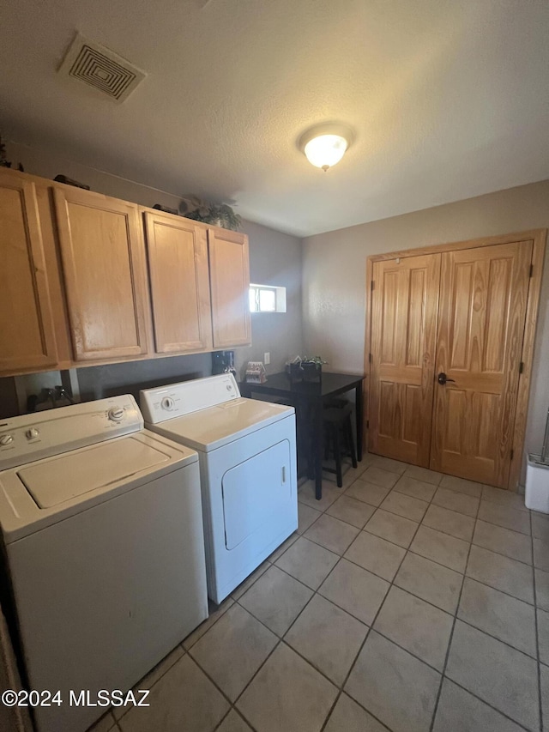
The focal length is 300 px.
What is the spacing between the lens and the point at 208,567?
157 centimetres

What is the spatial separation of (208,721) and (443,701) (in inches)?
36.4

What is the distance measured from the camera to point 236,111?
1385 mm

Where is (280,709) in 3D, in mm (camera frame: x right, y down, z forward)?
(25, 1350, 1165)

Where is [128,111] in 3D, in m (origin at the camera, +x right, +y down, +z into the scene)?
(-0.67, -1.16, 1.35)

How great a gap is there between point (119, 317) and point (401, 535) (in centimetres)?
231

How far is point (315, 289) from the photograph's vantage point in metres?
3.45

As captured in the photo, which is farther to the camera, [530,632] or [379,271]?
[379,271]

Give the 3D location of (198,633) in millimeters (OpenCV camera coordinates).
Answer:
(-376, 1324, 1465)

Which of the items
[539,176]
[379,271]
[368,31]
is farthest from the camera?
[379,271]

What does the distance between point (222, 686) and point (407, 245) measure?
3250 mm

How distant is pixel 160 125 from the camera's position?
57.4 inches

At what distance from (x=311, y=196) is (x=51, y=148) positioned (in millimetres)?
1679

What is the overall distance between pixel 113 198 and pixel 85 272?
0.44 m

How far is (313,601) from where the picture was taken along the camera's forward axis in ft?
5.26

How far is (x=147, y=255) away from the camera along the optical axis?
1761mm

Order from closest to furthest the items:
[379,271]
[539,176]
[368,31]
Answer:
[368,31]
[539,176]
[379,271]

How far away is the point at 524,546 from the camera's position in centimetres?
194

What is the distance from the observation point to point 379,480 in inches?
108

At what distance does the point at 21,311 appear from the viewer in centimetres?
133

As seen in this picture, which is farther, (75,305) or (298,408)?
(298,408)

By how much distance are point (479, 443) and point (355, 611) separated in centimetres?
184

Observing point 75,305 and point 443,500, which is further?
point 443,500
